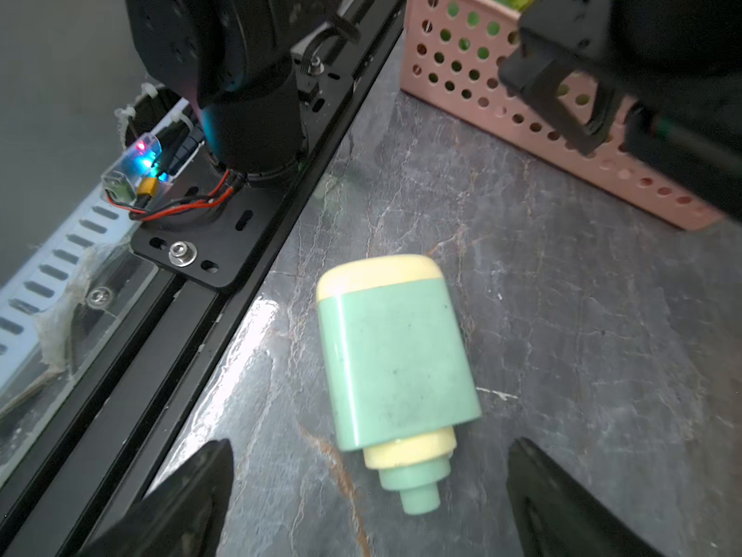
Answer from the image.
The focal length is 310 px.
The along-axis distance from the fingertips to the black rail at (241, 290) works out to 10.8 cm.
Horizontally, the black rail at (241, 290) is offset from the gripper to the left.
